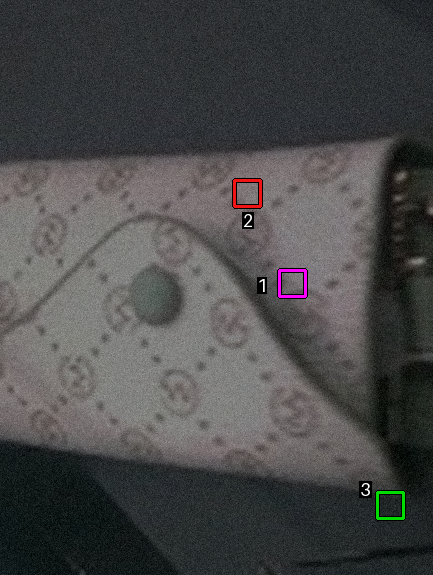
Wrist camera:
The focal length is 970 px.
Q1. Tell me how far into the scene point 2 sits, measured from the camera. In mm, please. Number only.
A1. 174

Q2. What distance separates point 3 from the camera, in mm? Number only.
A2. 181

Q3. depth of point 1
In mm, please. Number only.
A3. 163

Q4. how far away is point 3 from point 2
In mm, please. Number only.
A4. 65

